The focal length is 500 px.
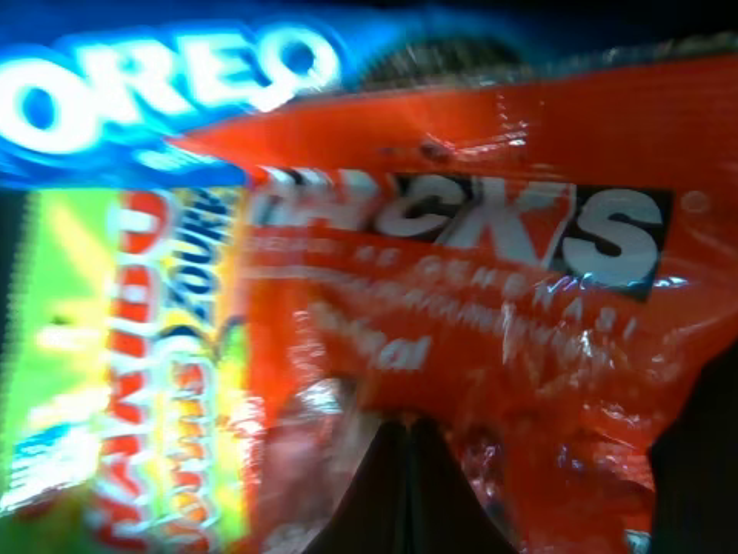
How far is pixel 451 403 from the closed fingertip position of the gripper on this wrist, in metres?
0.018

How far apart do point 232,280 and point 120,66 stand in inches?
2.14

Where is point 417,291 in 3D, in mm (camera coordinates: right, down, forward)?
(11, 3, 109)

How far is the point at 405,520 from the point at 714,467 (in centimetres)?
13.6

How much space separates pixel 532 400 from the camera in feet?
0.338

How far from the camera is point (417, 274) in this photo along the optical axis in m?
0.109

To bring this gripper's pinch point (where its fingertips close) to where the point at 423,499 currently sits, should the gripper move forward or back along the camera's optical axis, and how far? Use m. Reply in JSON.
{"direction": "back", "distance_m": 0.029}

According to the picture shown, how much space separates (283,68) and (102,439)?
0.382ft

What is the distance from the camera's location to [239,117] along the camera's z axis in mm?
108

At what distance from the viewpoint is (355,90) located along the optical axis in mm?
99

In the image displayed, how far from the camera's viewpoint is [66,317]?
0.489 feet

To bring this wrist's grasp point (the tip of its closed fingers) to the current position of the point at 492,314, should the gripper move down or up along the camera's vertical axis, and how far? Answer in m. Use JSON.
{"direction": "up", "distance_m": 0.026}

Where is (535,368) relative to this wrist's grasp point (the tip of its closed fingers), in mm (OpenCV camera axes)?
(29, -15, 8)

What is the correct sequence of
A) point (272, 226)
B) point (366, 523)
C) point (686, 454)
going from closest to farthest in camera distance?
1. point (366, 523)
2. point (272, 226)
3. point (686, 454)

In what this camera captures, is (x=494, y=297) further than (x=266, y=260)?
No

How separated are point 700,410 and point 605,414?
0.067 metres

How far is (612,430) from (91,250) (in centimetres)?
14.3

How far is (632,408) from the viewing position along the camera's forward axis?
0.103 meters

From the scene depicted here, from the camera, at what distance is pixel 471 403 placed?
0.105 meters

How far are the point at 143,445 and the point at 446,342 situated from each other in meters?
0.094

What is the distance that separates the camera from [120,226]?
0.143 metres

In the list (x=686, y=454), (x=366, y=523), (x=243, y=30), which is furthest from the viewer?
(x=686, y=454)

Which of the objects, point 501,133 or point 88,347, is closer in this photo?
point 501,133

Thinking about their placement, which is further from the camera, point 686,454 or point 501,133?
point 686,454

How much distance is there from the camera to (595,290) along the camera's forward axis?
0.101 m

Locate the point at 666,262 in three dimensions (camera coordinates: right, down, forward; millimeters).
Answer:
(63, -3, 101)

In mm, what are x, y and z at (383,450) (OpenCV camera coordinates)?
(2, 28, 81)
